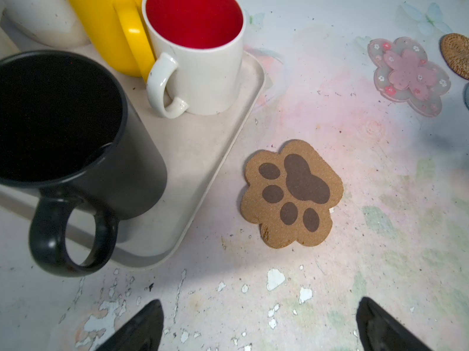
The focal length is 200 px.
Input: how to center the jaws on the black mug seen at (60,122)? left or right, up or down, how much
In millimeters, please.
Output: 152 to the left; 62 up
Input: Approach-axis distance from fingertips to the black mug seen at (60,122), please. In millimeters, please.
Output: 94
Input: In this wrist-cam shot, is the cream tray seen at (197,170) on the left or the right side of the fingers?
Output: left
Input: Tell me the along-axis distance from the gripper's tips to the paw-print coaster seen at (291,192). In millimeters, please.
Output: 141
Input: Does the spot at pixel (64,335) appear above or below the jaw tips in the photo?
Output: below
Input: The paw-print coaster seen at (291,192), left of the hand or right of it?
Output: right
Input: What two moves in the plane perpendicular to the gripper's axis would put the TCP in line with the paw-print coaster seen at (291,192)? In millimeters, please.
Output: 37 to the right; 21 down
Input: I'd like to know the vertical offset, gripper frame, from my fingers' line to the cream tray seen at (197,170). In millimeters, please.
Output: 6 up
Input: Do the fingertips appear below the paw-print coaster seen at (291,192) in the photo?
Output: yes
